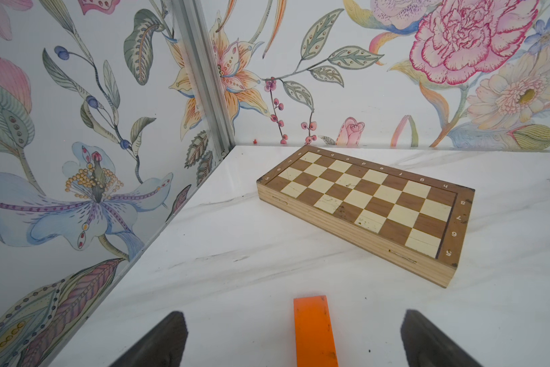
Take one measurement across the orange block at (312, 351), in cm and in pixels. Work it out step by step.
Real size ≈ 2.8 cm
Endpoints: (296, 353), (335, 349)
Apparent size = sqrt((335 - 296)^2 + (353 - 349)^2) = 39 px
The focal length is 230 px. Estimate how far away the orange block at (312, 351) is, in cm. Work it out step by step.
Distance from the camera = focal length * real size / apparent size = 230 * 2.8 / 39 = 16.5 cm
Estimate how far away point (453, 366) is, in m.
0.07
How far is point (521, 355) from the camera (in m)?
0.16
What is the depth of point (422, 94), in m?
0.40
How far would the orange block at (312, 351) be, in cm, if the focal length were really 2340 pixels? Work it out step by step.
Distance from the camera = focal length * real size / apparent size = 2340 * 2.8 / 39 = 168.0 cm
